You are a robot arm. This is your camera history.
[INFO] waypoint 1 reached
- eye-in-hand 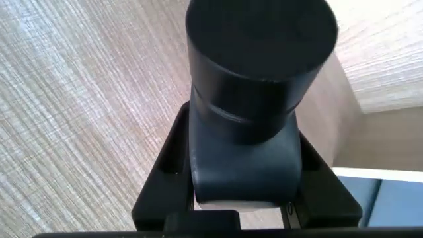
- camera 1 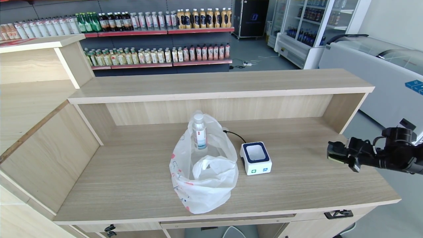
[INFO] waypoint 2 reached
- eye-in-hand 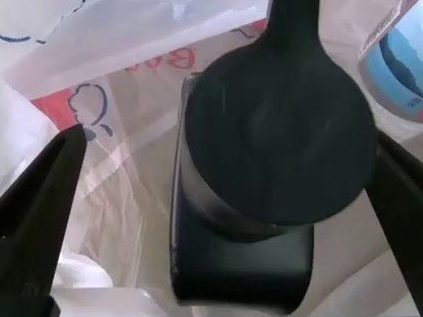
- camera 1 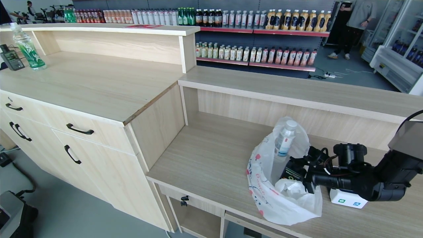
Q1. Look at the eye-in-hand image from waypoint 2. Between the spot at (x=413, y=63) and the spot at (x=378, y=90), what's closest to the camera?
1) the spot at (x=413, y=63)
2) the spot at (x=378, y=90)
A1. 1

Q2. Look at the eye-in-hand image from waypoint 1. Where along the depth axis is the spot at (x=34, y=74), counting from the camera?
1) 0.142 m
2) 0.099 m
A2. 1

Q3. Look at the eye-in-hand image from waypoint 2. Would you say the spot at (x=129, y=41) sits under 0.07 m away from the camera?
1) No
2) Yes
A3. 1

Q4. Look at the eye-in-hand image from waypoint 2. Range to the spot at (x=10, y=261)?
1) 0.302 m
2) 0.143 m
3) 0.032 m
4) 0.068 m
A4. 4

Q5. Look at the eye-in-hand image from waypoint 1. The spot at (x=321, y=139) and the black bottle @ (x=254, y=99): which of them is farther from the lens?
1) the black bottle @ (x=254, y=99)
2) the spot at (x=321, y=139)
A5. 2

